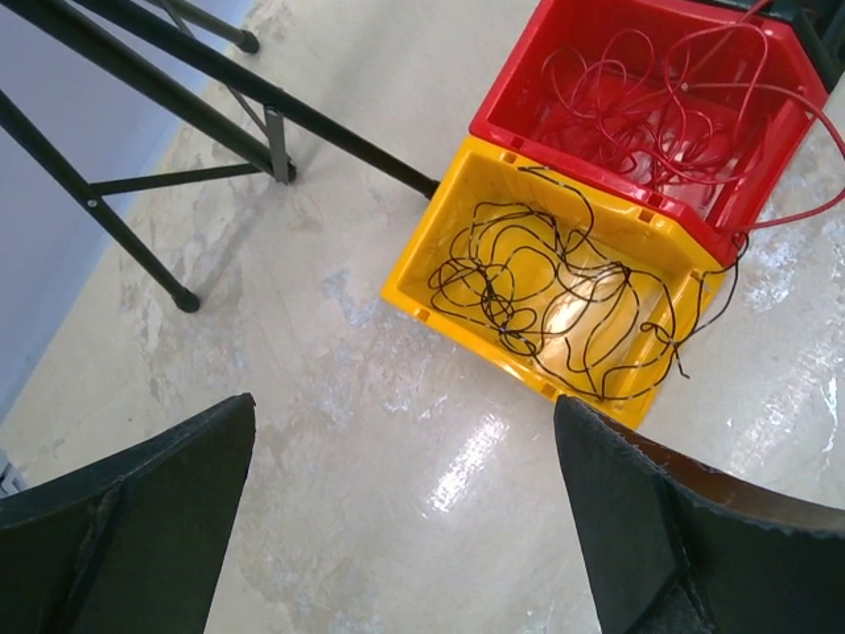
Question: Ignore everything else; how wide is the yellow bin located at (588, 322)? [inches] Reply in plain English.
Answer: The physical width of the yellow bin located at (588, 322) comes out to 4.6 in.

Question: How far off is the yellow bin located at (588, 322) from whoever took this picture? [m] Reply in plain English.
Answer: The distance from the camera to the yellow bin located at (588, 322) is 0.363 m.

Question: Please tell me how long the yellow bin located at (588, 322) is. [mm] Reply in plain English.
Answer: At full length, the yellow bin located at (588, 322) measures close to 172 mm.

